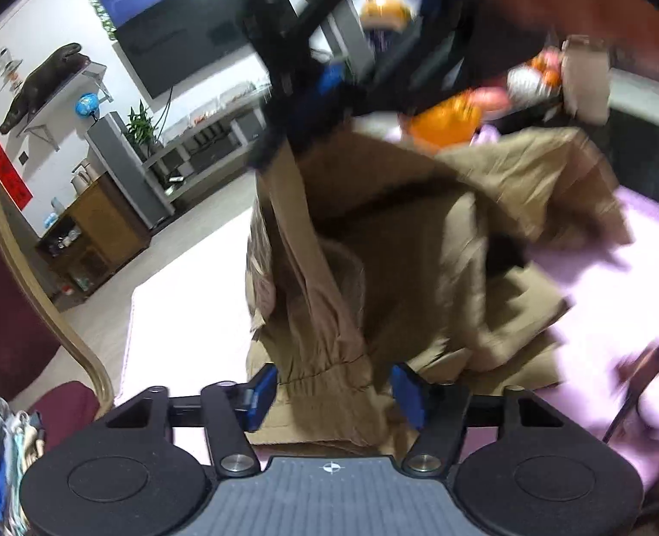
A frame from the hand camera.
### How far does the surface at x=144, y=224 lie from the point of view of this shot?
201.8 centimeters

### Depth estimate for the surface at x=138, y=272, please.
168.0 centimeters

### Depth of the surface at x=503, y=127 from the viewer?
40.0 centimeters

### How much farther off is the surface at x=353, y=53 than the surface at x=287, y=76?
184.6 centimeters

### Please tell me the depth of the surface at x=159, y=350 as seen from the camera.
33.1 centimeters

### What is the depth value of the surface at x=555, y=245?
21.4 centimeters

### How far is it from the surface at x=138, y=272 over to the surface at x=353, y=53?
206.3 centimeters

